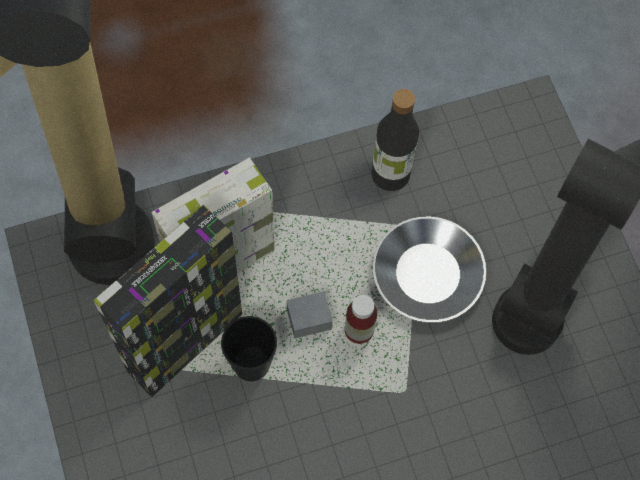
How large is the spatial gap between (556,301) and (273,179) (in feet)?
1.580

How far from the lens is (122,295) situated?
135.9 centimetres

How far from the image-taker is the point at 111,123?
2.692 metres

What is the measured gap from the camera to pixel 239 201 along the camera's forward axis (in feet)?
4.952

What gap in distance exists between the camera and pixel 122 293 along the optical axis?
1360mm

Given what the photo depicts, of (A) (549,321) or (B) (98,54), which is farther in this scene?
(B) (98,54)

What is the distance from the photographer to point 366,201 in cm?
175.1

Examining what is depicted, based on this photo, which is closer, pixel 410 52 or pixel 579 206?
pixel 579 206

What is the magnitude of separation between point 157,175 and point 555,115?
1114mm

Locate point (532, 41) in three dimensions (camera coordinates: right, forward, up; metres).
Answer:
(0.518, 2.803, 0.484)

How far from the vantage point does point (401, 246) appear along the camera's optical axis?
67.47 inches

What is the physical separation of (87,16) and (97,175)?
1.141ft

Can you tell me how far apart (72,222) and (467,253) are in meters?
0.575

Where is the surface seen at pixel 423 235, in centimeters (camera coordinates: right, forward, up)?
(15.5, 172.0, 0.7)

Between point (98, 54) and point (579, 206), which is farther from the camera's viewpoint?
point (98, 54)

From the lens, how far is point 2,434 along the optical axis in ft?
7.886

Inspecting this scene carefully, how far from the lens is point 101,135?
135.7cm
